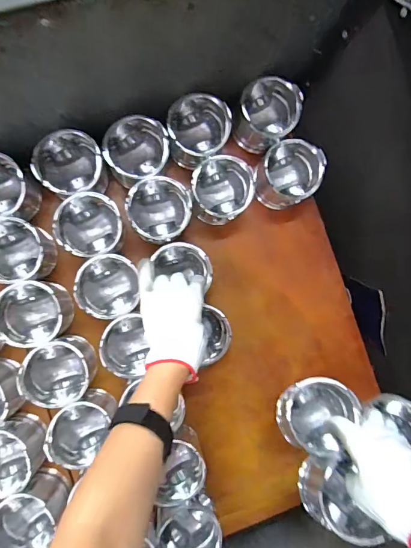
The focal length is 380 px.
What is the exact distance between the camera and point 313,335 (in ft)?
2.078

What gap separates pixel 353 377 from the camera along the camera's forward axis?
0.640 m

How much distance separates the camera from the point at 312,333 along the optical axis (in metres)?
0.633

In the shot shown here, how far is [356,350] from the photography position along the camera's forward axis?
2.102 ft

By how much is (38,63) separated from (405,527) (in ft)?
1.932

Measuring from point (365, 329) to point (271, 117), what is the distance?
1.313 feet

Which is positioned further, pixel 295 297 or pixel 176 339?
pixel 295 297

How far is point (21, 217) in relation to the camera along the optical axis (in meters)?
0.553

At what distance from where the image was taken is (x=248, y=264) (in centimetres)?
64.1

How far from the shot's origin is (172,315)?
0.481m

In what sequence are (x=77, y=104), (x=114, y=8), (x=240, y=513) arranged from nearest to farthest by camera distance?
(x=114, y=8), (x=77, y=104), (x=240, y=513)

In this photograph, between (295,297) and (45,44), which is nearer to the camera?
(45,44)

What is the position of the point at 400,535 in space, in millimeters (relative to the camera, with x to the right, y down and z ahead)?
(185, 248, 359)

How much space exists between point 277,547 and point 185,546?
5.76 inches

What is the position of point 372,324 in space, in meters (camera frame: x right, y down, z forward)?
(0.292, 0.089, 0.663)

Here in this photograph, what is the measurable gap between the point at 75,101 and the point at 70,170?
106 mm

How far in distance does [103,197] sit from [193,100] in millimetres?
196

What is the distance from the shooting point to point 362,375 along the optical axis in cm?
64.5

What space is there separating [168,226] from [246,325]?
21.8cm

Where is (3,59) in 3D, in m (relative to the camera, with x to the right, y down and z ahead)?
(-0.199, -0.211, 0.372)

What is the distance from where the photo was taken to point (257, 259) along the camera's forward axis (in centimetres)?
64.0

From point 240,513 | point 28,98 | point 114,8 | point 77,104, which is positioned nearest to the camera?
point 114,8
